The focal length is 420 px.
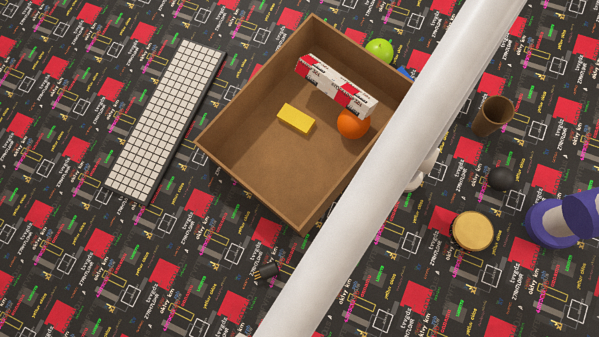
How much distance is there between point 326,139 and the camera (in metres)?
1.002

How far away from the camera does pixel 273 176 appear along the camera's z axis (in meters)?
0.989

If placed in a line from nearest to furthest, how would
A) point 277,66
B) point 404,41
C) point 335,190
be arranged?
point 335,190 → point 277,66 → point 404,41

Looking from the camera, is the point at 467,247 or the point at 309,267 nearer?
the point at 309,267

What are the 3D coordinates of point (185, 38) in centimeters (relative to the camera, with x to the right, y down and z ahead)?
(-29.7, -33.9, 109.6)

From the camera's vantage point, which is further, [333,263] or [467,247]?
[467,247]

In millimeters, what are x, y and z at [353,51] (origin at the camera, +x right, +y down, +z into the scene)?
(123, -267, 964)

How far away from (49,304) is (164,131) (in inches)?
18.56

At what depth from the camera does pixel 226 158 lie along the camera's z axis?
1011mm

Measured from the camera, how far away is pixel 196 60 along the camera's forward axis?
107.3cm

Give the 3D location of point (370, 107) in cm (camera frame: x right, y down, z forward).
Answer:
(14.9, -12.9, 88.9)

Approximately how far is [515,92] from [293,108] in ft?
1.725

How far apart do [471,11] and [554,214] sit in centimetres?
65.5

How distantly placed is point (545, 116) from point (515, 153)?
0.117 m

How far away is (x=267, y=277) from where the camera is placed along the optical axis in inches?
35.78

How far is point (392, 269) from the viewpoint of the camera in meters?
0.913

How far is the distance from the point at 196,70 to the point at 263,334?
0.852 m

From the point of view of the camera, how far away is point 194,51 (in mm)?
1080

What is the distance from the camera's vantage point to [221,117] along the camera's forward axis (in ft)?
3.030

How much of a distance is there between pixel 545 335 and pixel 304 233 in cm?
53.1

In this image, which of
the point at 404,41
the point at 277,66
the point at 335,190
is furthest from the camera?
the point at 404,41

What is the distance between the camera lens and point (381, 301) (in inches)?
35.35

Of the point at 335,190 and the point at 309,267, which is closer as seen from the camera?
the point at 309,267
